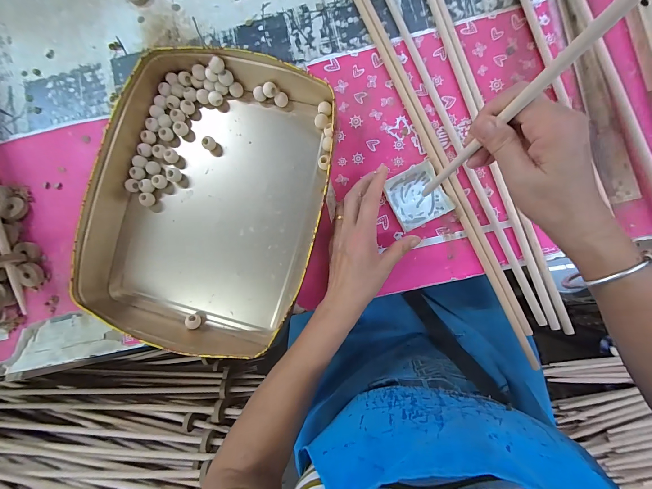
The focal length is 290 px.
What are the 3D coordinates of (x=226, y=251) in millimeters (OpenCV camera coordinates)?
(-141, 10, 404)

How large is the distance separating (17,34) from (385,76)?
59.0cm

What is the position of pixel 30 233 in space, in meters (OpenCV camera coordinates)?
(-0.445, -0.017, 0.431)

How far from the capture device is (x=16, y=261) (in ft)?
1.325

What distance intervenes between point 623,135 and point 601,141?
0.028m

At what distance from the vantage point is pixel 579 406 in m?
0.550

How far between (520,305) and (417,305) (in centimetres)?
13.8

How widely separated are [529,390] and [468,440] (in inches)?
9.67

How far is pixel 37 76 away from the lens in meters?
0.447

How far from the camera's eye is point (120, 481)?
19.47 inches

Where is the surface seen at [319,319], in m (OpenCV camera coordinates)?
(-0.008, 0.086, 0.328)

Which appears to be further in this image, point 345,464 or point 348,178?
point 348,178

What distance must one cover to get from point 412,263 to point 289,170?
8.44 inches

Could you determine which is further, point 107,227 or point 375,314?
point 375,314

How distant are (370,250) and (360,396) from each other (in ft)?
0.594

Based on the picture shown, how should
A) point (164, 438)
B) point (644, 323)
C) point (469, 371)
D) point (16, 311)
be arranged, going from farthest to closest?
point (164, 438) > point (16, 311) > point (469, 371) > point (644, 323)

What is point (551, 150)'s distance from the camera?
220 mm

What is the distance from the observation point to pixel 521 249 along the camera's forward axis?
1.238ft

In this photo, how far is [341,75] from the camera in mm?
417

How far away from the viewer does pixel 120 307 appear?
0.406 metres

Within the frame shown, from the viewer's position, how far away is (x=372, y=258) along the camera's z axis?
32.6 cm

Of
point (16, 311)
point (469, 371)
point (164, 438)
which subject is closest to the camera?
point (469, 371)
